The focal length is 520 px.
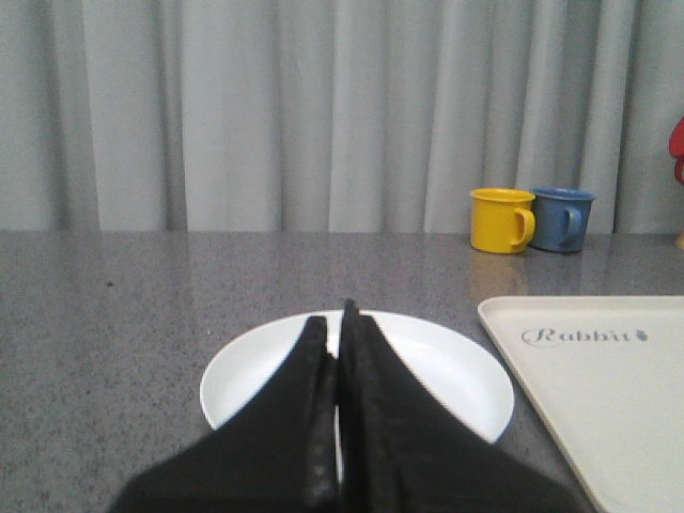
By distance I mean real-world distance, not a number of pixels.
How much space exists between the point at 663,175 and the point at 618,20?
21.8 centimetres

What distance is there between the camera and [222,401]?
0.304 meters

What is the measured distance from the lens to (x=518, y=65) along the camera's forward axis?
0.692 m

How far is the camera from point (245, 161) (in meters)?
0.701

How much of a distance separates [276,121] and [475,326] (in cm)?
39.8

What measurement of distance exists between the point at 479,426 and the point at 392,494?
10.09 inches

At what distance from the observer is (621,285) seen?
53.1 cm

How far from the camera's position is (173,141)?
71.1 cm

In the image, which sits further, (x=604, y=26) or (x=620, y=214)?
(x=620, y=214)

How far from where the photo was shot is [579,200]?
2.036 feet

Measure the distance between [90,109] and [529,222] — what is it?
56.3 centimetres

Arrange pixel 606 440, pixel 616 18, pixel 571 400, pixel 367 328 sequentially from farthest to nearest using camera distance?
pixel 616 18, pixel 571 400, pixel 606 440, pixel 367 328

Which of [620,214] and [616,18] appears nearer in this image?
[616,18]

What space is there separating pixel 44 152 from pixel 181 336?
17.05 inches

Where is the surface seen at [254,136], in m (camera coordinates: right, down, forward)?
(-0.116, -0.128, 0.692)

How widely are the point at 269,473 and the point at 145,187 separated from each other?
2.311 ft

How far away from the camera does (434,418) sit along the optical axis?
7.6 centimetres

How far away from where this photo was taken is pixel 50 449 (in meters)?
0.280

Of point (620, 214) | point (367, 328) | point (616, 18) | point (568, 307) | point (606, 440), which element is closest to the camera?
point (367, 328)

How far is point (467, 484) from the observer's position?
0.192ft

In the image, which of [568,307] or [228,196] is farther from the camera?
[228,196]

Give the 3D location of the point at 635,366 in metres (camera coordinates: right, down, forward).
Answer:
(0.202, 0.092, 0.364)

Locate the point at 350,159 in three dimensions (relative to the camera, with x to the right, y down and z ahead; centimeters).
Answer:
(1.0, -9.8, 70.5)
